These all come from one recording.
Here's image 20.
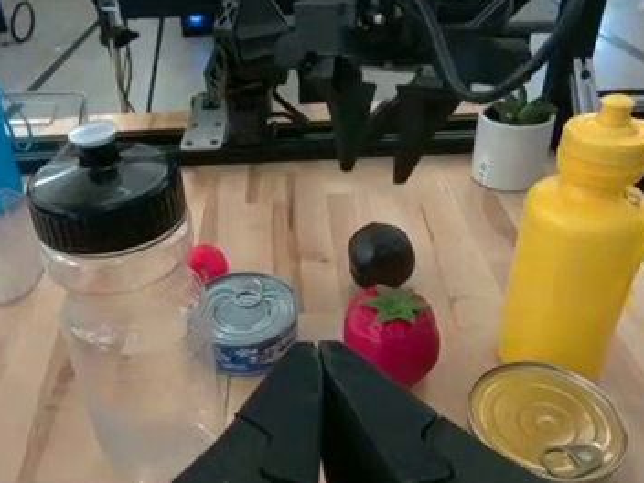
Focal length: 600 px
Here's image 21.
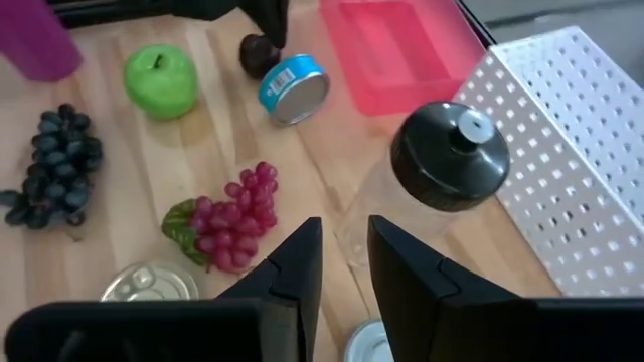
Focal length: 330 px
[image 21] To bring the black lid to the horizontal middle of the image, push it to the left.
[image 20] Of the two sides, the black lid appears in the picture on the left.
